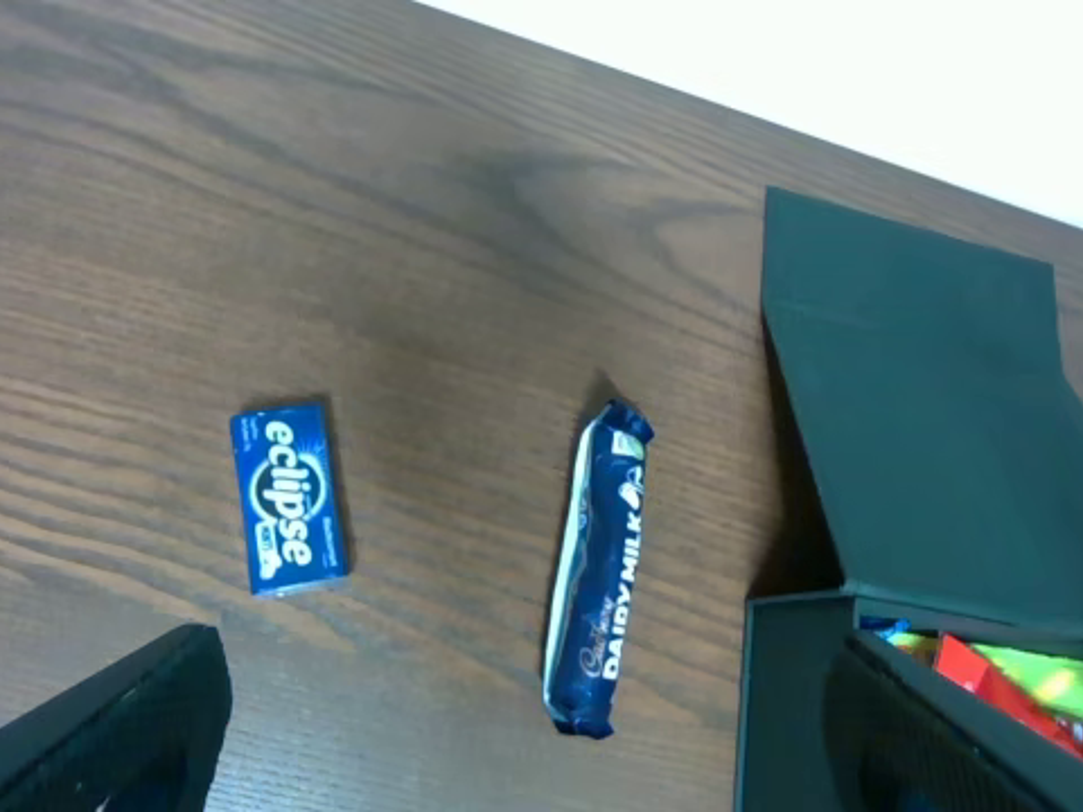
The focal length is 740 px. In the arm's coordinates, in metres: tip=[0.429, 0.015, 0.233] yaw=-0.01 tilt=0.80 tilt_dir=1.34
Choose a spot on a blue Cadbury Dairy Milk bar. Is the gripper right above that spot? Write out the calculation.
Blue Cadbury Dairy Milk bar: pixel (583, 643)
Going straight down, the gripper lands at: (391, 653)
Error right in the image ≈ 0.079 m
Error up in the image ≈ 0.005 m
Image right, in the arm's axes = (cos(yaw), sin(yaw)) = (cos(-0.01), sin(-0.01)) = (1.000, -0.010)
Image up, in the arm's axes = (-sin(yaw), cos(yaw)) = (0.010, 1.000)
Move = error right × image right + error up × image up = 0.079 × (1.000, -0.010) + 0.005 × (0.010, 1.000) = (0.079, 0.004) m
New position = tip + move = (0.429, 0.015) + (0.079, 0.004) = (0.508, 0.019) m
Distance to move = √(0.079² + 0.004²) = 0.079 m
Lined up (within 0.02 m)? 0.079 ≥ 0.02, so no
